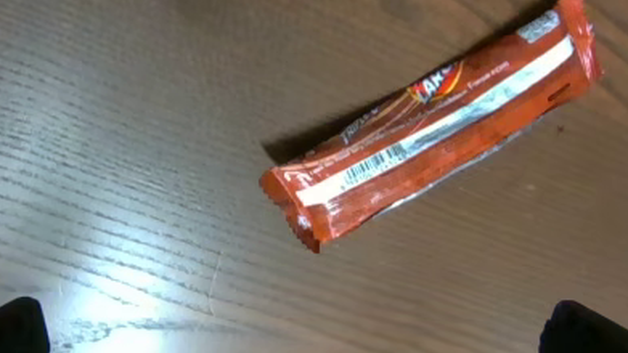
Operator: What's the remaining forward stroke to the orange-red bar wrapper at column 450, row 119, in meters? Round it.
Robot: about 0.15 meters
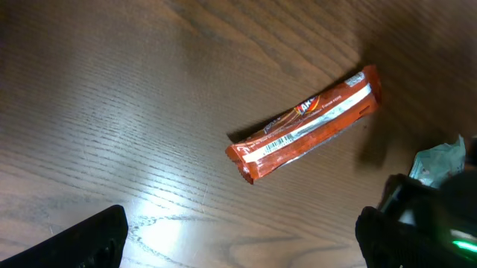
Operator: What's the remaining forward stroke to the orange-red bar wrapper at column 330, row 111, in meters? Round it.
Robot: about 0.16 meters
